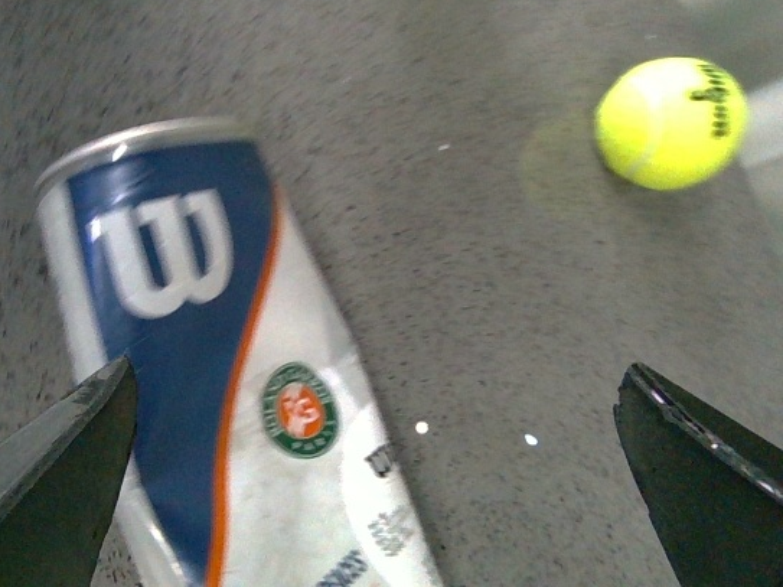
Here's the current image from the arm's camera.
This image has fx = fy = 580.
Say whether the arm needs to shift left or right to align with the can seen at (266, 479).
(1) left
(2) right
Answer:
(1) left
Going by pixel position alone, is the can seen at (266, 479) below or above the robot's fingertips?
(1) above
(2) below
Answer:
(2) below
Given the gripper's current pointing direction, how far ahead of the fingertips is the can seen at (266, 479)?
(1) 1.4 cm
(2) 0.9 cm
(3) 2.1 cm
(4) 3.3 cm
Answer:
(4) 3.3 cm
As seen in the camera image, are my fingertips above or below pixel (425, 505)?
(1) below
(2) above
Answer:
(2) above
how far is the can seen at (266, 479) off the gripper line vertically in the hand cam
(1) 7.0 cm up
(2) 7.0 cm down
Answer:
(2) 7.0 cm down
